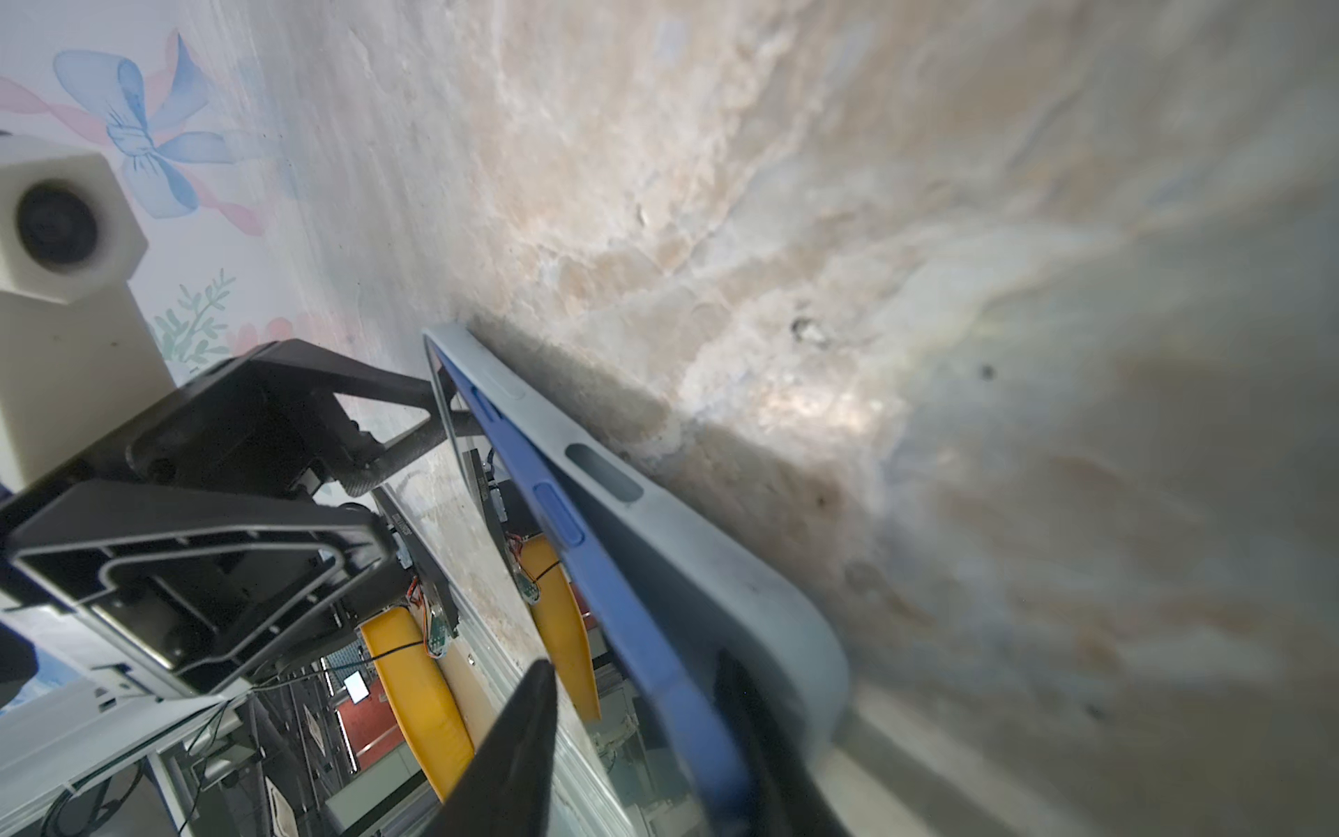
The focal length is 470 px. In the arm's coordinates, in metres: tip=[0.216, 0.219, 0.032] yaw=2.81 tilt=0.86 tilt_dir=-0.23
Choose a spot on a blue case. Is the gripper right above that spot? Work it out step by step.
Blue case: at (699, 736)
Spot straight below the gripper: (704, 620)
Error right in the picture: about 0.023 m
Error up in the picture: about 0.028 m (measured in the arm's xy plane; from this camera angle, the point appears below the landing spot)
Picture right, in the arm's axes = (cos(yaw), sin(yaw)) = (cos(2.81), sin(2.81)) = (-0.946, 0.326)
Picture up, in the arm's axes = (-sin(yaw), cos(yaw)) = (-0.326, -0.946)
Move = error right * picture right + error up * picture up = 0.023 * (-0.946, 0.326) + 0.028 * (-0.326, -0.946) = (-0.031, -0.019) m
Target = tip + move = (0.216, 0.219) + (-0.031, -0.019) = (0.185, 0.200) m
Length of the move = sqrt((-0.031)^2 + (-0.019)^2) = 0.036 m
Lined up (within 0.02 m)? 0.036 >= 0.02, so no
